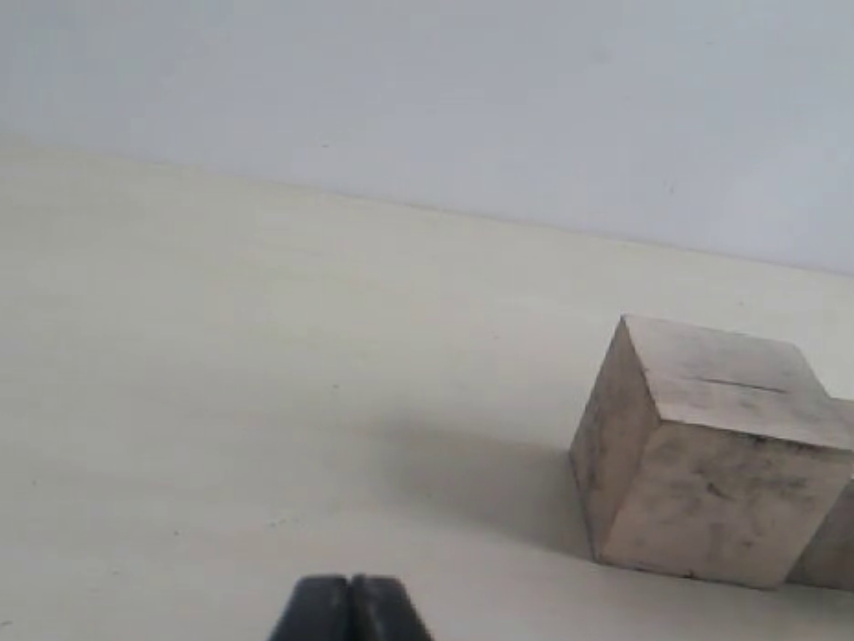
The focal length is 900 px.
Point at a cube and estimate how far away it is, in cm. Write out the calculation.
Location: (713, 455)
Endpoints: (578, 432), (849, 480)
Apparent size = sqrt((849 - 578)^2 + (480 - 432)^2) = 275 px
True size: about 11.2 cm
Distance from the camera = focal length * true size / apparent size = 900 * 11.2 / 275 = 36.7 cm
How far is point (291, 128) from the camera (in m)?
0.651
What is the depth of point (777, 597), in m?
0.382
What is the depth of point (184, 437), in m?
0.414
